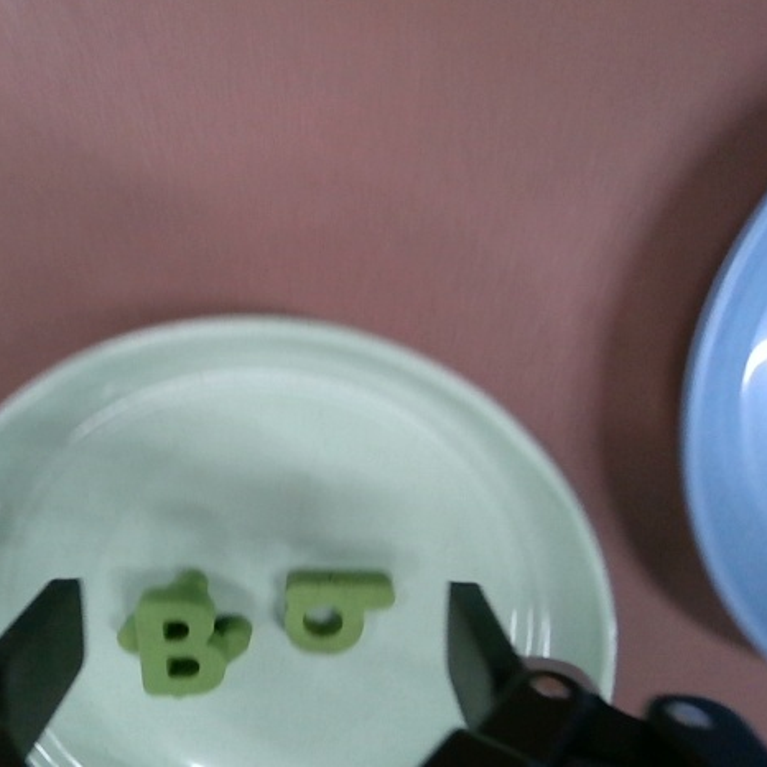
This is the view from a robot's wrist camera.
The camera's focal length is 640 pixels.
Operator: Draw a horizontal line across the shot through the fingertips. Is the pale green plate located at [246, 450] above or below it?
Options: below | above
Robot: above
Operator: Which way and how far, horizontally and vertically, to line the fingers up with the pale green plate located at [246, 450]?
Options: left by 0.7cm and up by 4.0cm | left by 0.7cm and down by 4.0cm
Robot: left by 0.7cm and up by 4.0cm
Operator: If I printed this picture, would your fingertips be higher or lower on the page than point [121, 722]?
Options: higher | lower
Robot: higher
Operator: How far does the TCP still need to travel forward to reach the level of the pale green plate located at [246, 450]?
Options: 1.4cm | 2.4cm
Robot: 2.4cm
